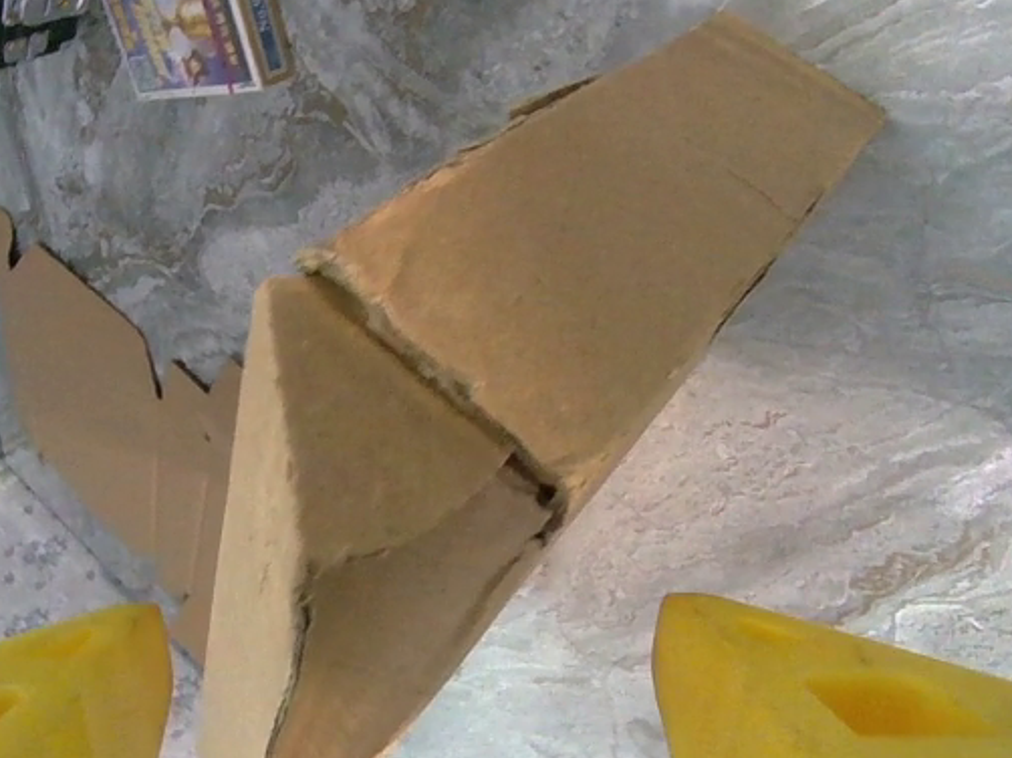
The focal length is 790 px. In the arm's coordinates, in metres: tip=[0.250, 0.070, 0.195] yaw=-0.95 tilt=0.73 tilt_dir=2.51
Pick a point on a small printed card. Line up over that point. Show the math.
Small printed card: pixel (192, 11)
Where the gripper would land: (489, 552)
Error right in the image ≈ -0.238 m
Error up in the image ≈ 0.003 m
Image right, in the arm's axes = (cos(yaw), sin(yaw)) = (cos(-0.95), sin(-0.95)) = (0.582, -0.813)
Image up, in the arm's axes = (-sin(yaw), cos(yaw)) = (0.813, 0.582)
Move = error right * image right + error up * image up = -0.238 * (0.582, -0.813) + 0.003 * (0.813, 0.582) = (-0.136, 0.195) m
New position = tip + move = (0.250, 0.070) + (-0.136, 0.195) = (0.114, 0.265) m
Length of the move = sqrt((-0.136)^2 + 0.195^2) = 0.238 m
Lined up before the move (within 0.02 m)? 0.238 >= 0.02, so no
